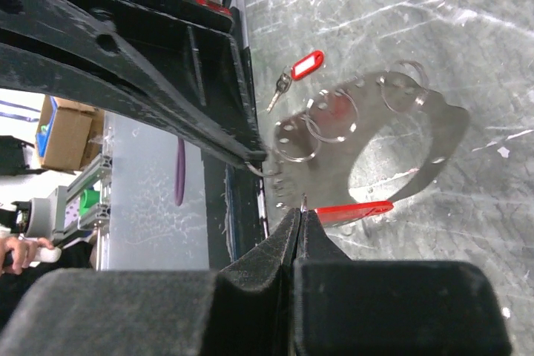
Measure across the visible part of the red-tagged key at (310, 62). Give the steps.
Physical span ~ 4.8 cm
Edge pixels: (290, 75), (323, 55)
Span in pixels = sqrt((323 - 290)**2 + (75 - 55)**2) = 39 px
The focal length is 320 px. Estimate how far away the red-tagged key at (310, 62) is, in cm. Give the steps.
Distance = focal length * physical span / span in pixels = 320 * 4.8 / 39 = 39.4 cm
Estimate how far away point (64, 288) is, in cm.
3.2
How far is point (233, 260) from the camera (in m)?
0.405
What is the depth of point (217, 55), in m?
0.182
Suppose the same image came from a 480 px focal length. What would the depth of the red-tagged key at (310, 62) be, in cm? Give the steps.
Distance = focal length * physical span / span in pixels = 480 * 4.8 / 39 = 59.1 cm
